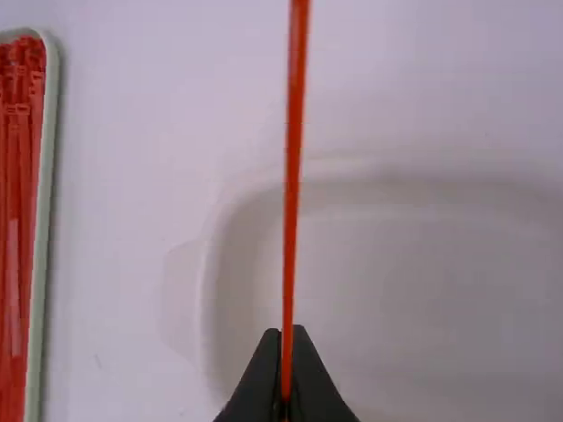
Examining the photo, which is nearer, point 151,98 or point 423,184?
point 423,184

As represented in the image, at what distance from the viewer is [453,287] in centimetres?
18.1

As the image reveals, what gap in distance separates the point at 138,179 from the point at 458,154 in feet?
0.67

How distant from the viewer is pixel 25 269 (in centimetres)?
27.2

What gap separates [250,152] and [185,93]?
66 mm

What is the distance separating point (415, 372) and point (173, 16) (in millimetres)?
274

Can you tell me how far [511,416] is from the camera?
0.545 feet

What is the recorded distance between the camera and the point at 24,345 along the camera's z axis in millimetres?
269

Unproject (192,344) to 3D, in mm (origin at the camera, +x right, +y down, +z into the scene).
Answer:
(-58, 87, 232)

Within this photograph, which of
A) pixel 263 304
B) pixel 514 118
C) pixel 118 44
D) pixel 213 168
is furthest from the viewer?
pixel 118 44

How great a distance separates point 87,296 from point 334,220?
193 millimetres

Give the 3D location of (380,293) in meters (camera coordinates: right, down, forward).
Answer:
(0.054, 0.045, 0.193)

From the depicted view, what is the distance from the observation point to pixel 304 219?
209 mm

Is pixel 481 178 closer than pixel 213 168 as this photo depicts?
Yes

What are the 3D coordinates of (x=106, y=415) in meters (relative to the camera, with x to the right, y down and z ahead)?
(-0.125, 0.146, 0.251)

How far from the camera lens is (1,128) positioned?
0.940 feet

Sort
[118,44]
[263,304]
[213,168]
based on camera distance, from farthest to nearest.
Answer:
[118,44] → [213,168] → [263,304]

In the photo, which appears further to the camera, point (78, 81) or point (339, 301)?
point (78, 81)

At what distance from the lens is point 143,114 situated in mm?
255

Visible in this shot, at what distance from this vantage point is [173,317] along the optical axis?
23.8cm

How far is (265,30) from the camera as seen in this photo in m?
0.23

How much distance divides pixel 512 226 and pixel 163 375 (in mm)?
227

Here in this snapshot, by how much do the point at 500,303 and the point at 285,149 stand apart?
0.14m
